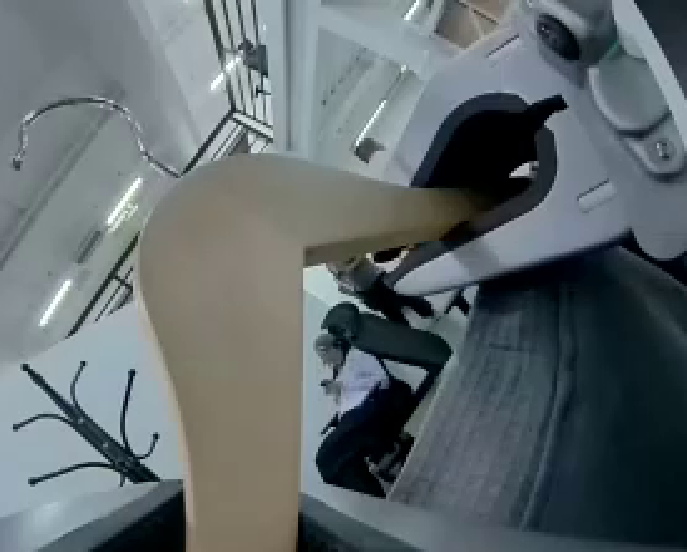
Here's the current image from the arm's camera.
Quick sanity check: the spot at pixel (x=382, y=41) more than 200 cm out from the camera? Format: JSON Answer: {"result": true}
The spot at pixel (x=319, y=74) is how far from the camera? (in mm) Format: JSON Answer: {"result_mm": 3672}
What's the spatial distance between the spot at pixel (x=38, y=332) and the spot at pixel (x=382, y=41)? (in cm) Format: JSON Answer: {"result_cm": 785.3}
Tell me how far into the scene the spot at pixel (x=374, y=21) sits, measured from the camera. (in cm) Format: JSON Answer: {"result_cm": 260.8}
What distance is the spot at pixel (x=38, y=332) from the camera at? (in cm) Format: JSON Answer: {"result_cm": 601.5}
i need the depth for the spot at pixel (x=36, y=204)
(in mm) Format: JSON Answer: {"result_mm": 4760}
